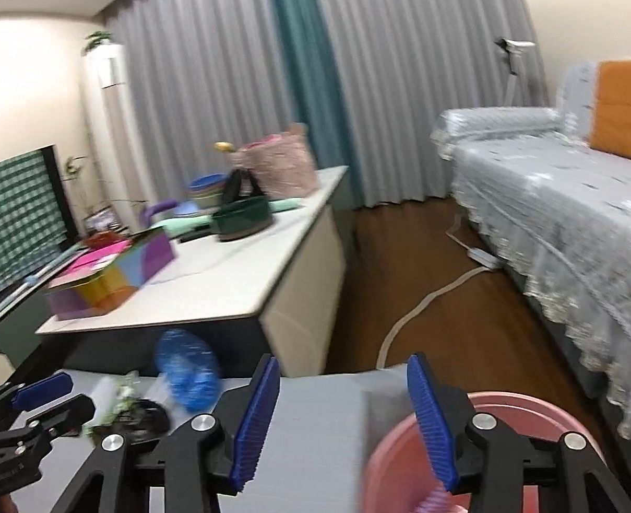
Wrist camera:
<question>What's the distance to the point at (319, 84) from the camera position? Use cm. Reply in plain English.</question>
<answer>185 cm, roughly.</answer>
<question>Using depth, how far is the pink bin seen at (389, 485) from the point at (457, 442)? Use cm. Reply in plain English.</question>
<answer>That's roughly 30 cm.</answer>
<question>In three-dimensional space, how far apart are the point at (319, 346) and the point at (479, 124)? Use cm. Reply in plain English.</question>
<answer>The distance is about 138 cm.</answer>
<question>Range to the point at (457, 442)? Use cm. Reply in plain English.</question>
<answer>It's roughly 6 cm from the lens.</answer>
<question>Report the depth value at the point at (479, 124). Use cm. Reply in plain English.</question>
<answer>It's about 134 cm away.</answer>
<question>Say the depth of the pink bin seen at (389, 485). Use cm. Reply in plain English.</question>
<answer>The camera is 28 cm from the pink bin seen at (389, 485).</answer>
